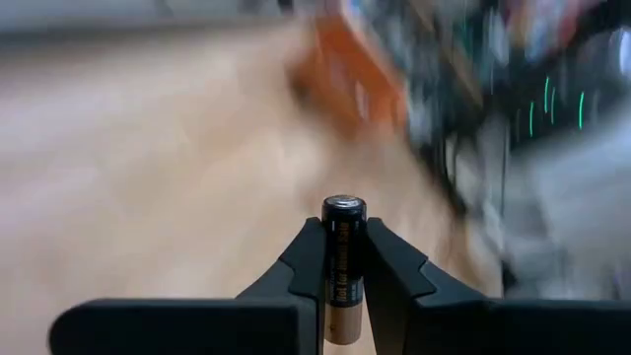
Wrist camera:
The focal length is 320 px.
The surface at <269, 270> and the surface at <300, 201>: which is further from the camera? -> surface at <300, 201>
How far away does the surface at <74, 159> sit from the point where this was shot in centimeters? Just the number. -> 25.0
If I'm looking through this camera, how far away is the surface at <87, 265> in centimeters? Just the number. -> 22.8
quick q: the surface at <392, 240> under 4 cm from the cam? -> no
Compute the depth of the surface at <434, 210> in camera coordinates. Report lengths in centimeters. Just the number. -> 64.7
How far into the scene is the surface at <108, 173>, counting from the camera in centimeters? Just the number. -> 26.3
